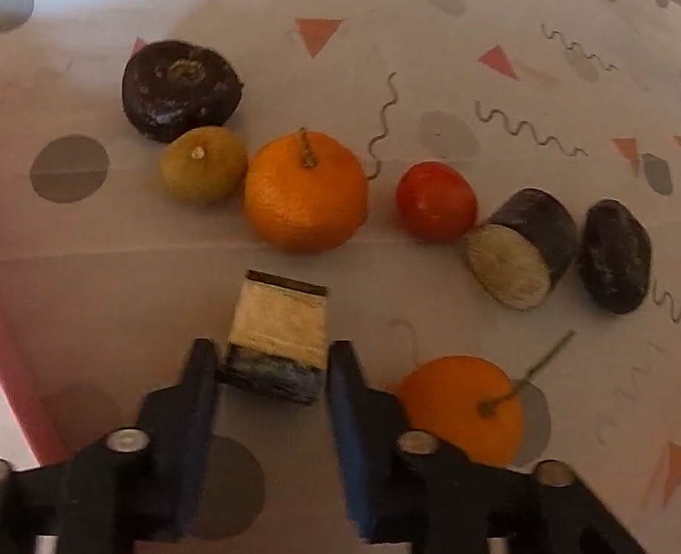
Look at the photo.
Prompt: Say the depth of the dark round vegetable located at <180, 90>. Report lengths in mm.
Response: Around 146 mm.

Prompt: How far off is the yellowish fruit located at <204, 165> from whoever took this picture? Report lengths in mm.
Response: Around 138 mm.

Prompt: Can you tell how far the point at <461, 90> is from the camera? Report lengths in mm.
Response: Around 211 mm.

Prompt: Distance to the point at <529, 31> exceeds distance to the tomato located at <436, 203> by how much? Report lengths in mm.
Response: Around 97 mm.

Prompt: distance from camera to the patterned tablecloth located at <536, 25>? Report lengths in mm.
Response: Around 257 mm.

Prompt: Between the cut vegetable chunk located at <275, 344> and the point at <565, 236>, which is at greater depth?
Response: The point at <565, 236>.

